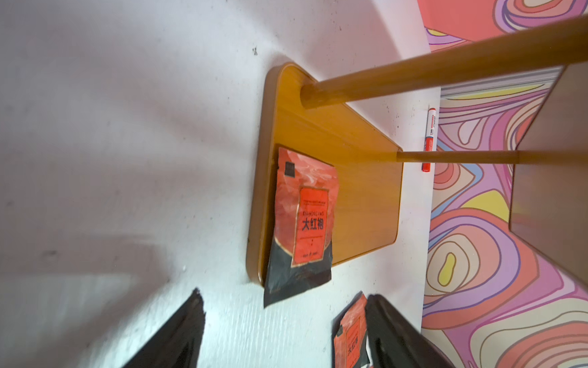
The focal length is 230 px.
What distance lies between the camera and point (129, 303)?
3.50 inches

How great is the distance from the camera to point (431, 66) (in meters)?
0.106

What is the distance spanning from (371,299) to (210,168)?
92 millimetres

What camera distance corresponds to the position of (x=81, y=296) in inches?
3.03

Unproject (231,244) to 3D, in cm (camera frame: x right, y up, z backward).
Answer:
(-3.6, -3.2, -12.7)

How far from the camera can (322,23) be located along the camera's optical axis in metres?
0.182

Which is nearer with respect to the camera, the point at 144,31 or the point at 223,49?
the point at 144,31

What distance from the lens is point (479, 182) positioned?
66.3 centimetres

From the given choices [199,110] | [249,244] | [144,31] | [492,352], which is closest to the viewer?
[144,31]

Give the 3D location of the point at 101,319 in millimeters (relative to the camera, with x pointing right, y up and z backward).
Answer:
(-72, -47, -82)

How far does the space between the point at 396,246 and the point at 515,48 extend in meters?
0.351

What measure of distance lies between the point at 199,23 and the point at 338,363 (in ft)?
0.951

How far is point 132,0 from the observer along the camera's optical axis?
82mm

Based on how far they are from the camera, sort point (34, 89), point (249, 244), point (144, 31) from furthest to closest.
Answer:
point (249, 244), point (144, 31), point (34, 89)

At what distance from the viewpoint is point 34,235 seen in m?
0.067

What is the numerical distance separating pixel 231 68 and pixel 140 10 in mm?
43

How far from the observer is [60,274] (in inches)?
2.85

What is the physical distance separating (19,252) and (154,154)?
4.8 cm

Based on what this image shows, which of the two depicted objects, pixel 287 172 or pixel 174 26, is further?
pixel 287 172

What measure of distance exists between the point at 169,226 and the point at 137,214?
14 millimetres

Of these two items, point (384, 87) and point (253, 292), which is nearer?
point (384, 87)

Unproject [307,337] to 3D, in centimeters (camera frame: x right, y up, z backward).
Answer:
(1.2, -12.3, -19.5)

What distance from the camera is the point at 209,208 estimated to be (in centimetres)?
11.4
